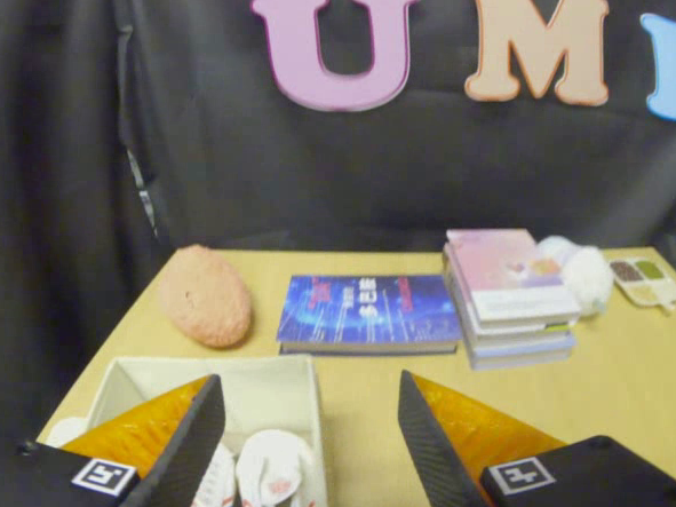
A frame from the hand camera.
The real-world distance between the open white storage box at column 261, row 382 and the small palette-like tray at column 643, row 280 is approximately 747 mm.
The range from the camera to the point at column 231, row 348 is 530 mm.
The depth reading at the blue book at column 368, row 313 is 544 mm.
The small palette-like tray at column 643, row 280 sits 581 mm from the camera.
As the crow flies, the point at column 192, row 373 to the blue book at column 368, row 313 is 290 mm.
